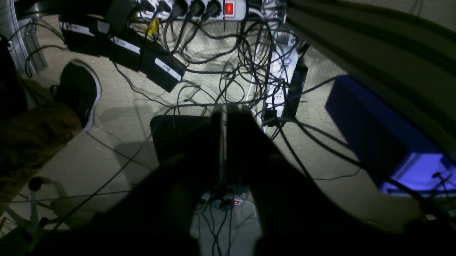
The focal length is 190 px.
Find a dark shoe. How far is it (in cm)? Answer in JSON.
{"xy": [79, 87], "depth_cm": 73.2}
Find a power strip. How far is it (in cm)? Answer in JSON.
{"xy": [228, 11], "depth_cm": 48.1}
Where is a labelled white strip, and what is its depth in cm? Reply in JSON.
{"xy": [159, 62], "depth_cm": 61.8}
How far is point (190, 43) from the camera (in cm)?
61.8
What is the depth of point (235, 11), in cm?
48.0
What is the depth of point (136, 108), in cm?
77.6
